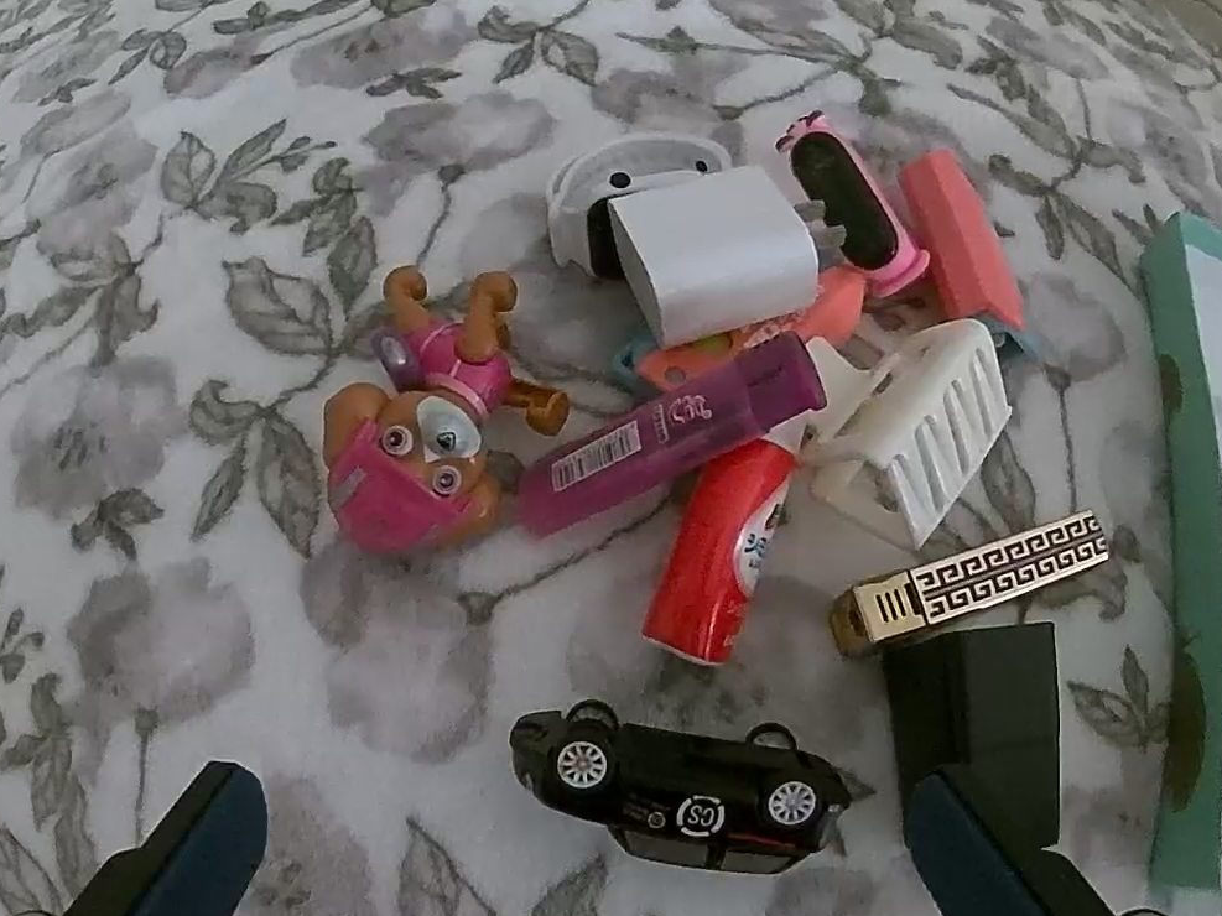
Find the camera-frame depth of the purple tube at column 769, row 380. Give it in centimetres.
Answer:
Close to 15.3 centimetres.
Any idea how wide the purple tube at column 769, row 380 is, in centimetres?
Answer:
My estimate is 1.8 centimetres.
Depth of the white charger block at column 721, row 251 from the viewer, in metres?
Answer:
The camera is 0.166 metres from the white charger block at column 721, row 251.
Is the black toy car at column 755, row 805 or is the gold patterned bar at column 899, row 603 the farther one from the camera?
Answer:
Probably the gold patterned bar.
